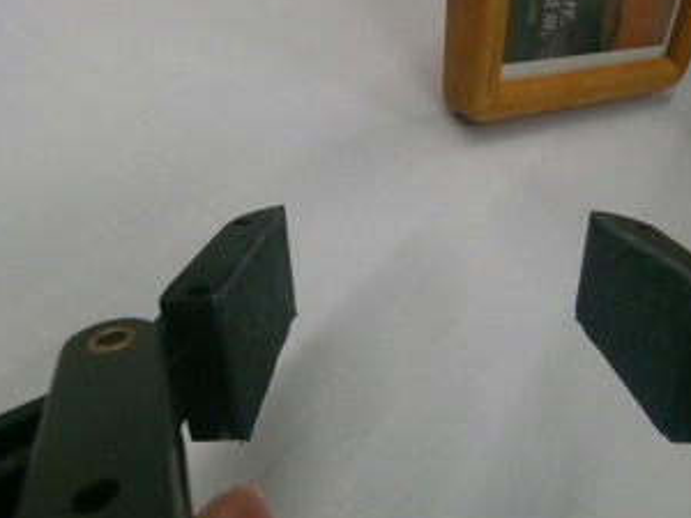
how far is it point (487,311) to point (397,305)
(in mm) Around 27 millimetres
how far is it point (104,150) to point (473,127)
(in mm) Around 126 millimetres
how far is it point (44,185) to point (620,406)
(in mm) Around 173 millimetres
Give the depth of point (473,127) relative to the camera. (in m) Around 0.188 metres
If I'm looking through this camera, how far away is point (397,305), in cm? Around 14.2 centimetres
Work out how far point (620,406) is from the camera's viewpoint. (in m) Around 0.133 metres
